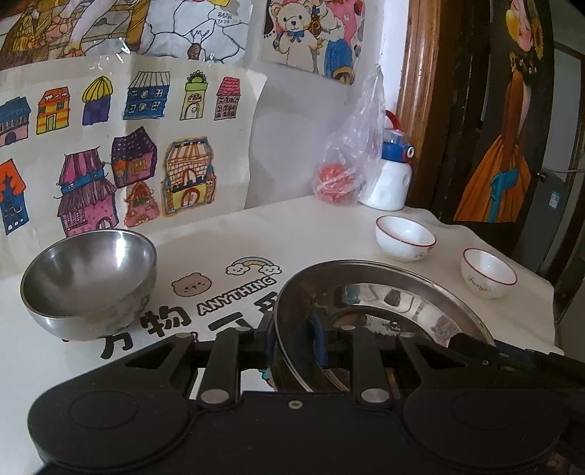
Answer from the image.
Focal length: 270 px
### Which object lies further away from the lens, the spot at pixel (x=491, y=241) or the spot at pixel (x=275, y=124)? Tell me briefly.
The spot at pixel (x=491, y=241) is the more distant one.

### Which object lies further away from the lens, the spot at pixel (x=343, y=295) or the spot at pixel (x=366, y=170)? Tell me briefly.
The spot at pixel (x=366, y=170) is the more distant one.

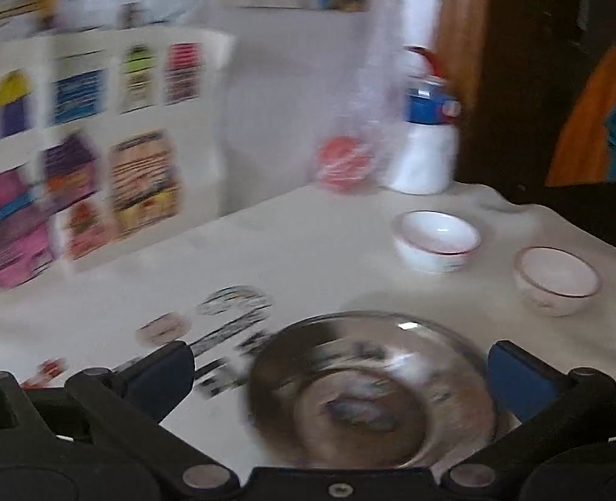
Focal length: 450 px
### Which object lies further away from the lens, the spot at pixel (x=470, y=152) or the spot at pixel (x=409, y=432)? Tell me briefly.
The spot at pixel (x=470, y=152) is the more distant one.

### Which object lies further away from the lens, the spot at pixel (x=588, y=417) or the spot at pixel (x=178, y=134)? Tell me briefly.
The spot at pixel (x=178, y=134) is the more distant one.

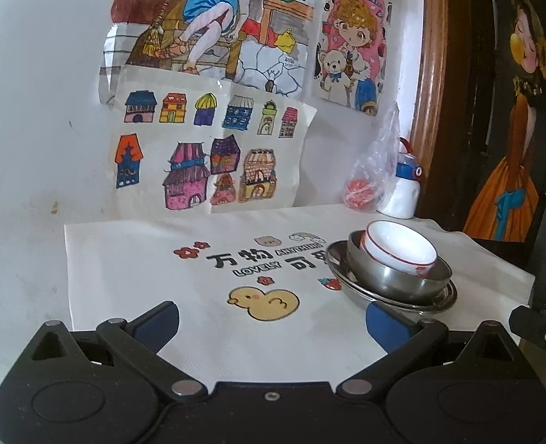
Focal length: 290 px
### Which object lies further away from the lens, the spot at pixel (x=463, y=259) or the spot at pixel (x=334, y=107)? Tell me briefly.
The spot at pixel (x=334, y=107) is the more distant one.

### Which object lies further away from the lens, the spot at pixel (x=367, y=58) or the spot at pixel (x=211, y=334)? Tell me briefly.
The spot at pixel (x=367, y=58) is the more distant one.

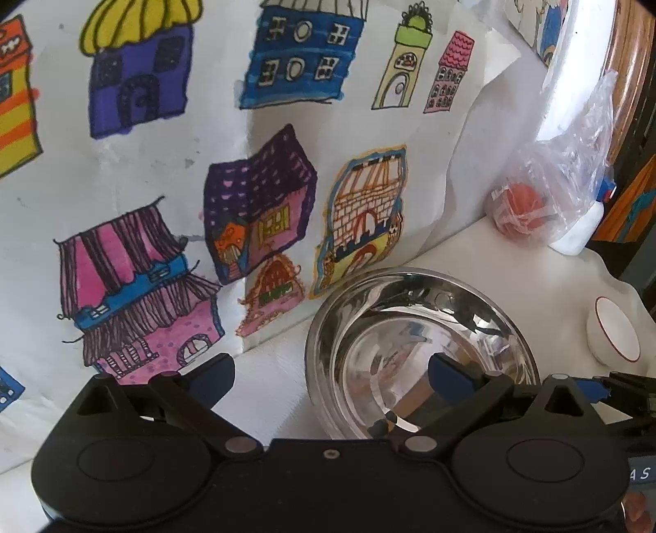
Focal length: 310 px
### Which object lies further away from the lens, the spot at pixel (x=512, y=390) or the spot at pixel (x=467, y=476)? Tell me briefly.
The spot at pixel (x=512, y=390) is the more distant one.

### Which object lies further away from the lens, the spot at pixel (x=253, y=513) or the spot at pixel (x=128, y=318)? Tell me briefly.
The spot at pixel (x=128, y=318) is the more distant one.

